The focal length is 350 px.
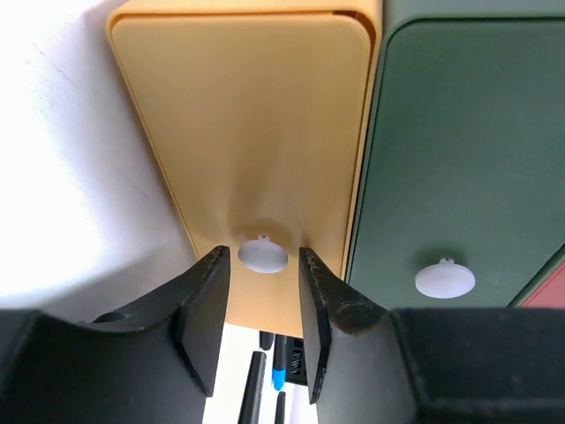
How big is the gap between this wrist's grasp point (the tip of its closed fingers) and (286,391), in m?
0.616

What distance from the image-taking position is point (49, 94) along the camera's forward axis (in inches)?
3.25

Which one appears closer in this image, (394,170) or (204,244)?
(394,170)

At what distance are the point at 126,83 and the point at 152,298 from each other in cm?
6.1

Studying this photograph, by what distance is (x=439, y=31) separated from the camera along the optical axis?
0.236 feet

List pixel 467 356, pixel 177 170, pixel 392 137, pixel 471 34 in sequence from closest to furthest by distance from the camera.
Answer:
pixel 467 356
pixel 471 34
pixel 392 137
pixel 177 170

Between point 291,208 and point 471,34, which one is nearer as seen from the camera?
point 471,34

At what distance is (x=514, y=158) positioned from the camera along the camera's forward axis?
9.0 cm

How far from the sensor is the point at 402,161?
9.8 centimetres

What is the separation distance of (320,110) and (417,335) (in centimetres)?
6.6

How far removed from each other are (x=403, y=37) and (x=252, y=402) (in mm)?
329

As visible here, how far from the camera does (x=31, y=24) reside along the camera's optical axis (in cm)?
7.6

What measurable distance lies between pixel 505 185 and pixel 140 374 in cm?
10.3

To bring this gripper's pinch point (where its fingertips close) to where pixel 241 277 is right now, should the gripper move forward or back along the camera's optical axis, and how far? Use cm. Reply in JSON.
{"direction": "forward", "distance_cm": 2.3}

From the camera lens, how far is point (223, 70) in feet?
0.290

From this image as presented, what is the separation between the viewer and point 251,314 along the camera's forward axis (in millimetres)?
205

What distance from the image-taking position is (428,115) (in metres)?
0.086

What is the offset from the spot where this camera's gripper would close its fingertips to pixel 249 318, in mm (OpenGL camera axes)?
(-11, -45, -60)

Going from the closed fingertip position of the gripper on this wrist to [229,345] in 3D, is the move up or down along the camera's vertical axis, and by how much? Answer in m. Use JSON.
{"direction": "down", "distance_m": 0.081}

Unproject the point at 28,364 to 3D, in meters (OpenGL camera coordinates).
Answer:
(-0.030, -0.018, -0.041)

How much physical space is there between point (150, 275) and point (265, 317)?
0.088 metres

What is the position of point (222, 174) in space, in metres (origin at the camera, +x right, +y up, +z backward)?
(-0.018, 0.014, -0.118)

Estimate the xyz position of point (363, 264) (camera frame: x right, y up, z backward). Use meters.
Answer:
(0.035, -0.020, -0.139)

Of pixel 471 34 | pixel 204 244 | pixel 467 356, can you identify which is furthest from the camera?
pixel 204 244

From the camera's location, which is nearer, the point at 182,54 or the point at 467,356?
the point at 467,356

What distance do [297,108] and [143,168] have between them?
0.206ft

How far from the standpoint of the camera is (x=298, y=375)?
0.556 metres
